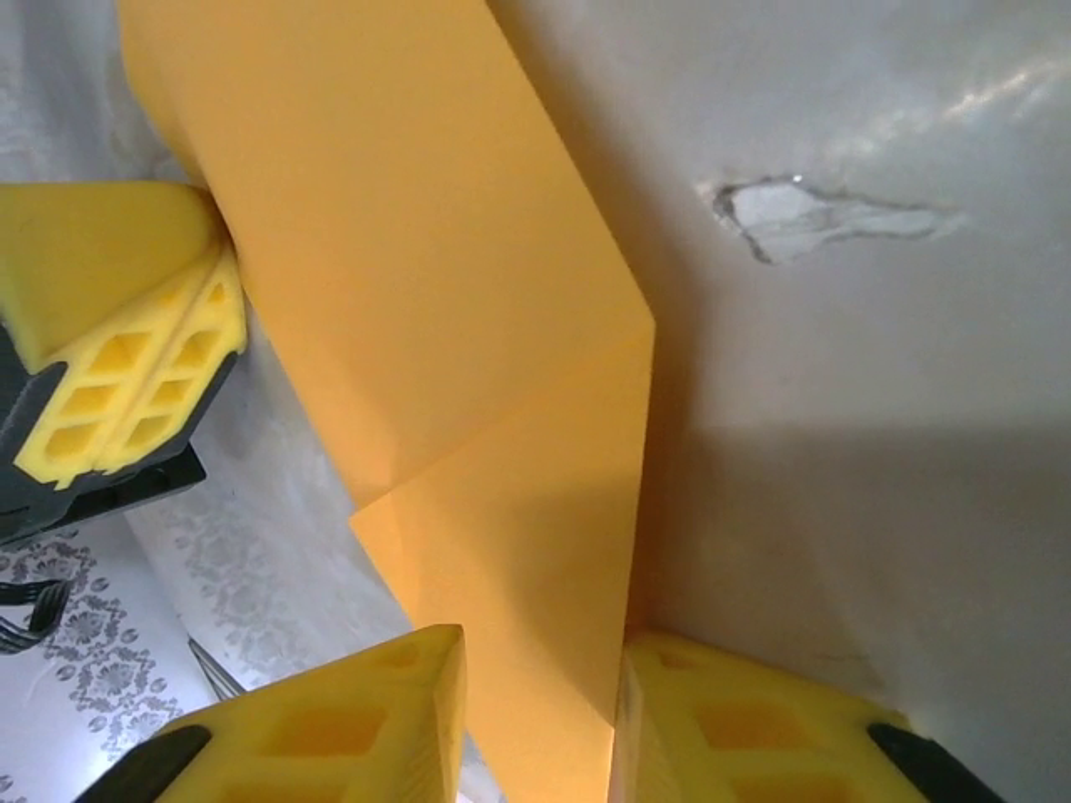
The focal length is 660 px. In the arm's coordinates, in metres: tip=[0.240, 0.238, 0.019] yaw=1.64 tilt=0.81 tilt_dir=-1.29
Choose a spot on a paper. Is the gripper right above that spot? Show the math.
Paper: at (450, 333)
Going straight down, the gripper lands at: (554, 644)
Gap right in the image ≈ -0.022 m
Gap up in the image ≈ 0.041 m
Image right, in the arm's axes = (cos(yaw), sin(yaw)) = (cos(1.64), sin(1.64)) = (-0.069, 0.998)
Image up, in the arm's axes = (-sin(yaw), cos(yaw)) = (-0.998, -0.069)
Move = gap right × image right + gap up × image up = -0.022 × (-0.069, 0.998) + 0.041 × (-0.998, -0.069) = (-0.039, -0.025) m
Target = tip + move = (0.240, 0.238) + (-0.039, -0.025) = (0.201, 0.213) m
Distance to move = √((-0.039)² + (-0.025)²) = 0.046 m
Lined up (within 0.02 m)? 0.046 ≥ 0.02, so no
